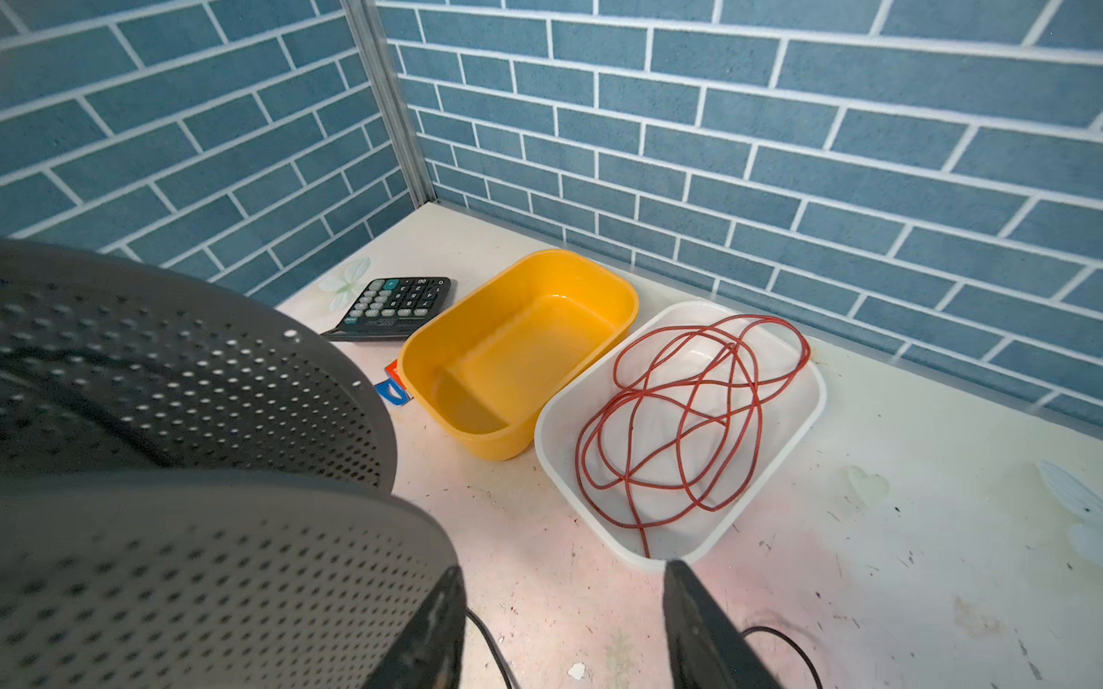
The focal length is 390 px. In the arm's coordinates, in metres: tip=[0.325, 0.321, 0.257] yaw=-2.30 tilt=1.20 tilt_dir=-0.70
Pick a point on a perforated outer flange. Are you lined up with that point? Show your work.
Perforated outer flange: pixel (178, 388)
Where the gripper would land, going straight down: (585, 681)
Gap right in the picture ≈ -0.099 m
Gap up in the picture ≈ 0.040 m
Picture right, in the arm's axes = (cos(yaw), sin(yaw)) = (cos(-2.30), sin(-2.30)) = (-0.666, -0.746)
Picture up, in the arm's axes = (-sin(yaw), cos(yaw)) = (0.746, -0.666)
Move = gap right · picture right + gap up · picture up = -0.099 · (-0.666, -0.746) + 0.040 · (0.746, -0.666) = (0.096, 0.047) m
Goal = tip + move = (0.325, 0.321) + (0.096, 0.047) = (0.421, 0.368) m
Length of the move = √(0.096² + 0.047²) = 0.107 m
Lined up (within 0.02 m)? 0.107 ≥ 0.02, so no
